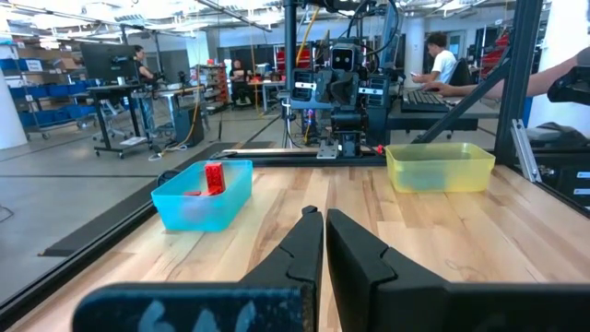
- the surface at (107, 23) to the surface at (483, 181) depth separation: 341.7 cm.
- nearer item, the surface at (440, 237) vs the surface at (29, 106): The surface at (440, 237).
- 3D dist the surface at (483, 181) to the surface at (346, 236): 50.8 cm.
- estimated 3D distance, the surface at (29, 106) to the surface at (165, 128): 182.9 cm.
